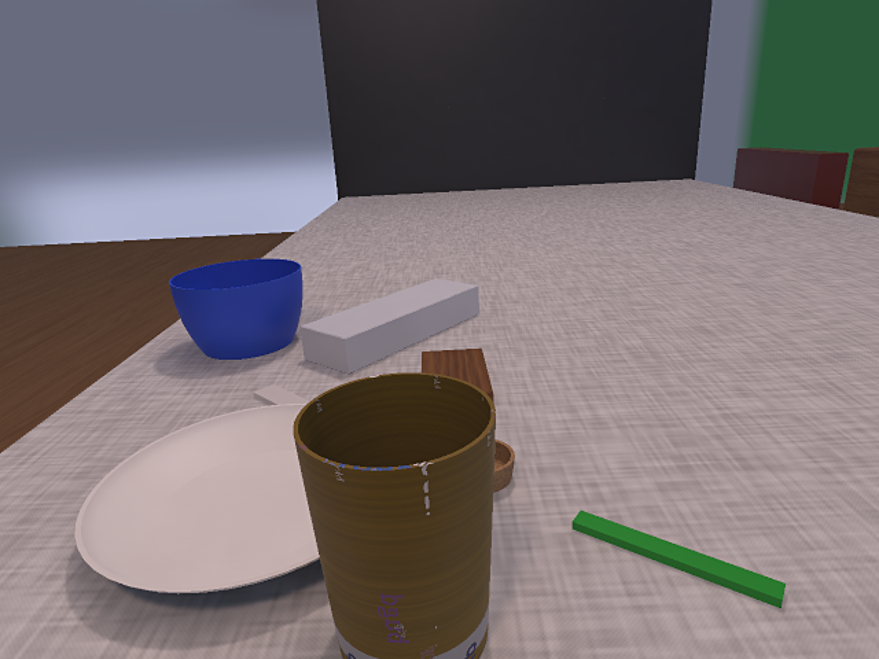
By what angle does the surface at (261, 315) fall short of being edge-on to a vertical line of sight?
9 degrees

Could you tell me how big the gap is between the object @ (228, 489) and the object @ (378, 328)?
0.078 metres

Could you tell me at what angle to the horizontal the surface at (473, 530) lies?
87 degrees

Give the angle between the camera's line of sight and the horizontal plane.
20 degrees

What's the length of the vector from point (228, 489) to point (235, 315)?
0.177 metres

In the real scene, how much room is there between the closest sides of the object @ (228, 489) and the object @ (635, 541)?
0.076 metres

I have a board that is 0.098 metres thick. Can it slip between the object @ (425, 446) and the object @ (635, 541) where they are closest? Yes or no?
no

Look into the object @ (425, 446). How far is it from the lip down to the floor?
0.081 metres

